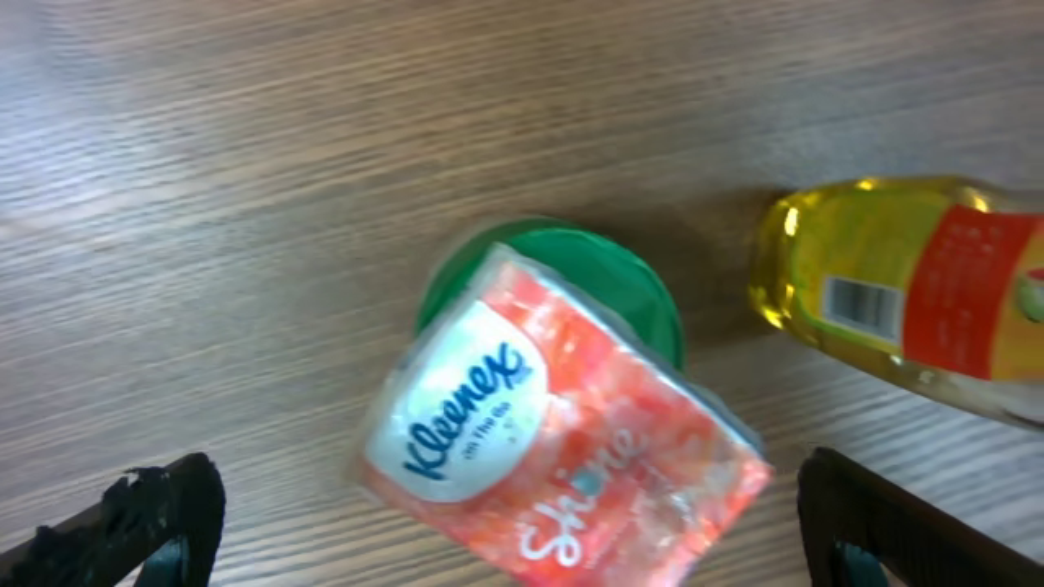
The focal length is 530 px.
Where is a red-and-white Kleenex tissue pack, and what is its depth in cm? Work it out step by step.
Pixel: (555, 432)
Edges: (473, 550), (643, 350)
Size in the image = sqrt((643 - 473)**2 + (550 - 350)**2) = 262 px
Real size ~ 5.1 cm
Depth = focal length * real size / size in the image = 530 * 5.1 / 262 = 10.3 cm
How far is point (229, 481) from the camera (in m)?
0.209
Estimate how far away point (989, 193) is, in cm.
14.0
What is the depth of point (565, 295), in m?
0.097
